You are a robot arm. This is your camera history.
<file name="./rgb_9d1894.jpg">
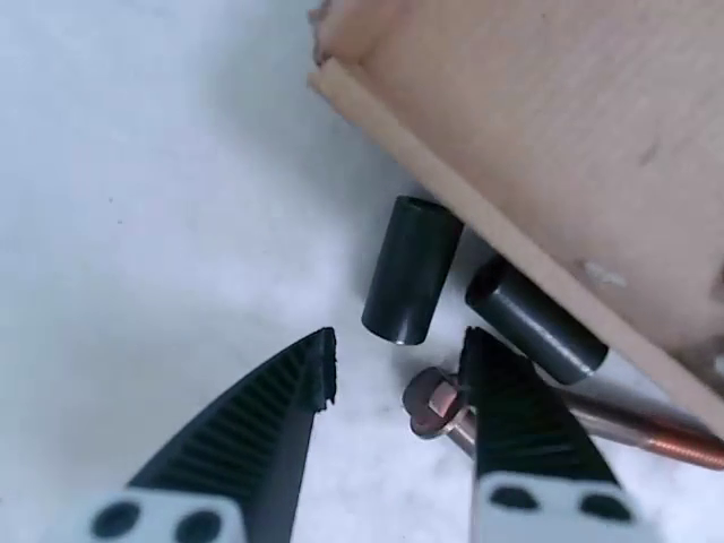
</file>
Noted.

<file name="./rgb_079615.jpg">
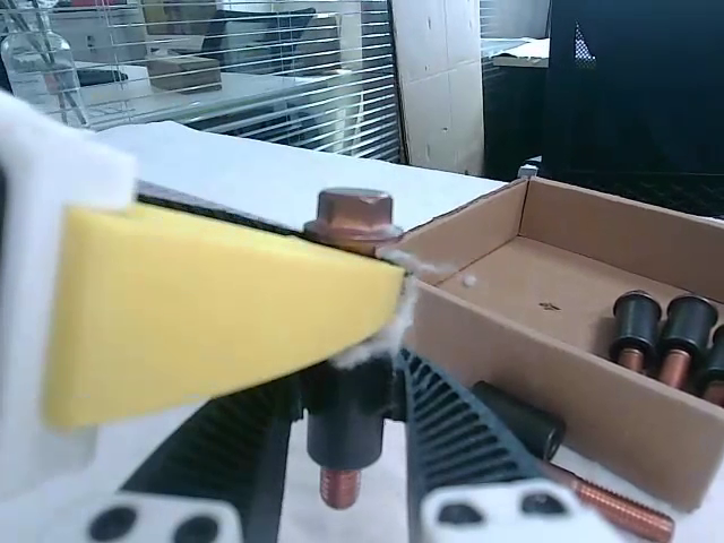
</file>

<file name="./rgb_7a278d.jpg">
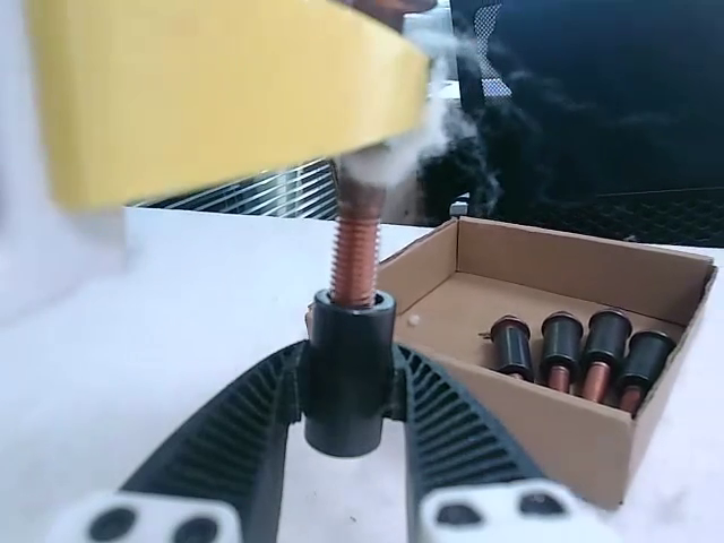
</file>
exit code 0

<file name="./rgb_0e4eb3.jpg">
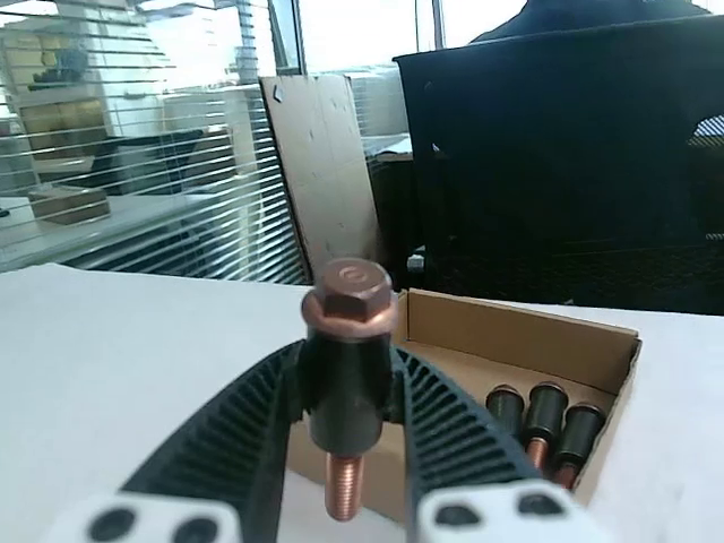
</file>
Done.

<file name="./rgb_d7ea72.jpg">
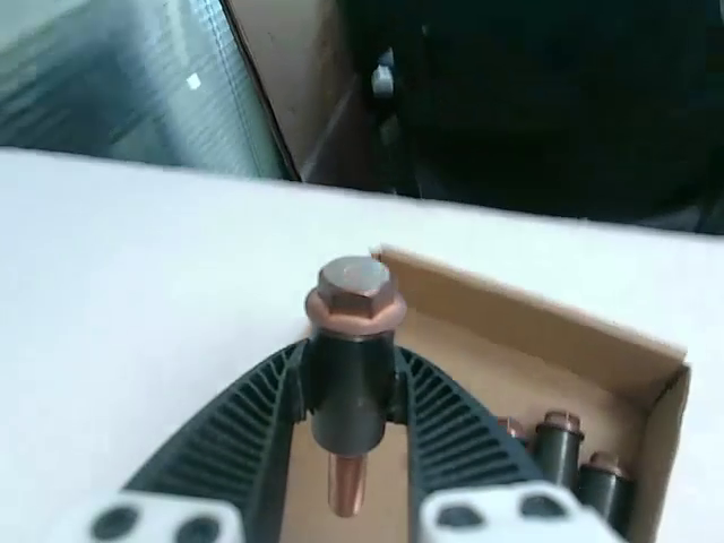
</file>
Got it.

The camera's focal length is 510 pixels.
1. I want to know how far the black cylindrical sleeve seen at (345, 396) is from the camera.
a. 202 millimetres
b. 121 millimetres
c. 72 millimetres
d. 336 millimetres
b. 121 millimetres
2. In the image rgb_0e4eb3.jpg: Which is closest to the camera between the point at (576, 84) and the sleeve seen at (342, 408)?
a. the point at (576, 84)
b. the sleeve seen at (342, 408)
b. the sleeve seen at (342, 408)
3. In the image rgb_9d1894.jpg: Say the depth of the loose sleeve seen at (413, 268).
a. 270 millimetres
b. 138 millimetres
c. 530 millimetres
b. 138 millimetres
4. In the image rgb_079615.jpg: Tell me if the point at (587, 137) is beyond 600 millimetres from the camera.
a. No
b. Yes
b. Yes
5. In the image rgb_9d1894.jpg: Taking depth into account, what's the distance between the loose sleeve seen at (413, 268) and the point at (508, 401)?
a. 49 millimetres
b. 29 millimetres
a. 49 millimetres
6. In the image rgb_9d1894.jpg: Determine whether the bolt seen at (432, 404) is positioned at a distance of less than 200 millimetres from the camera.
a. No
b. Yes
b. Yes
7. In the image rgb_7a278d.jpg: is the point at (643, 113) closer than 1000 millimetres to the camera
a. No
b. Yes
b. Yes
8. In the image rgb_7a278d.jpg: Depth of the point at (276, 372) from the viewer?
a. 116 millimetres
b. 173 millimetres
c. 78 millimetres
a. 116 millimetres
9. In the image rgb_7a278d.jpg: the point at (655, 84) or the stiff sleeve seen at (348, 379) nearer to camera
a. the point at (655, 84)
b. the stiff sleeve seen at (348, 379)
b. the stiff sleeve seen at (348, 379)
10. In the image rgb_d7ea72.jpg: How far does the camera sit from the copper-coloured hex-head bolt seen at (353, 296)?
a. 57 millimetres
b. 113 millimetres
b. 113 millimetres
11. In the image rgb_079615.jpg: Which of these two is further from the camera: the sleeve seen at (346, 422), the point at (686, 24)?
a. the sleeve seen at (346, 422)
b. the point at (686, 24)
b. the point at (686, 24)
